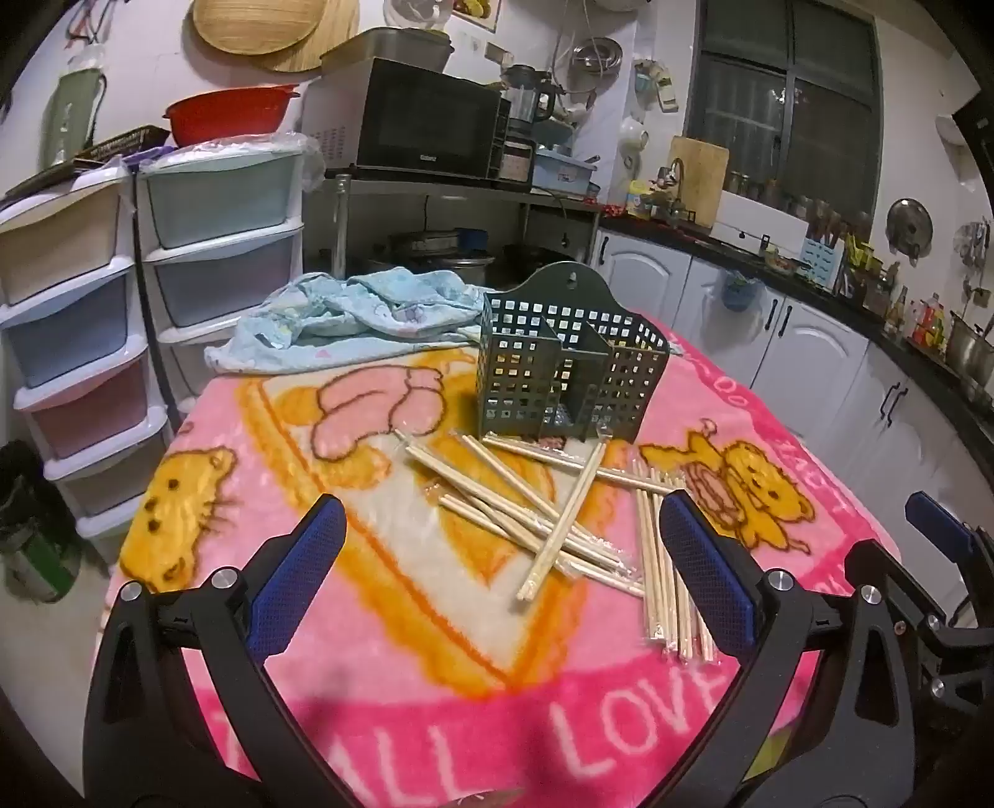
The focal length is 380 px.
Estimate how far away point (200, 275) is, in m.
0.528
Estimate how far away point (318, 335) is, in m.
0.468
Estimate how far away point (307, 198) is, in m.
0.916
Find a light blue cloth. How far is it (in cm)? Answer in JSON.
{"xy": [319, 321], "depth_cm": 44.7}
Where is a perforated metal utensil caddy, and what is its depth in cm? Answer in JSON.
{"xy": [564, 366], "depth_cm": 35.5}
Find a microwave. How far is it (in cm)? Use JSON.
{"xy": [374, 113], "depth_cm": 59.2}
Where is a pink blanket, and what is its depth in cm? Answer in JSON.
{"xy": [429, 691], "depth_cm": 16.2}
